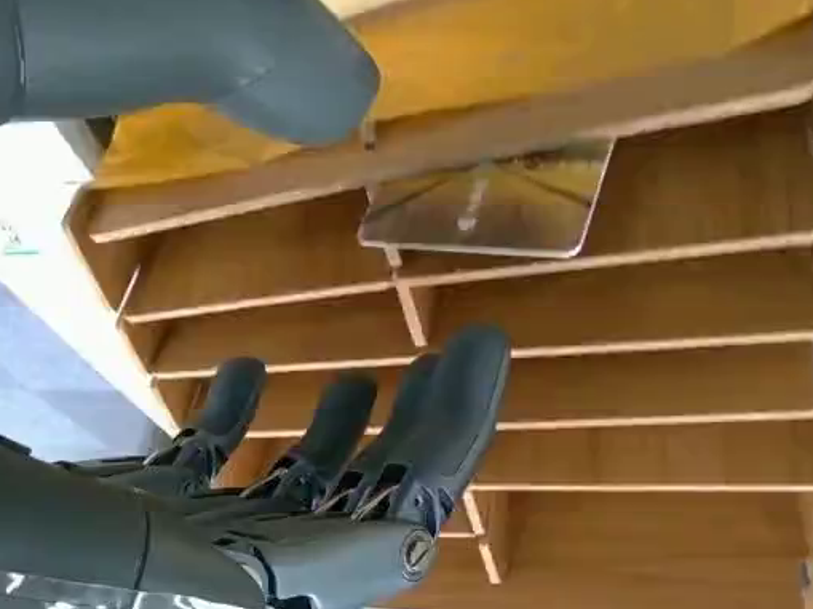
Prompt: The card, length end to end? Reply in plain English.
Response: The true length of the card, not its pixel size, is 2.2 inches.

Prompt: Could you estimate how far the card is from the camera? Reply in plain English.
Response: From the viewpoint of this photo, the card is 6.5 inches away.

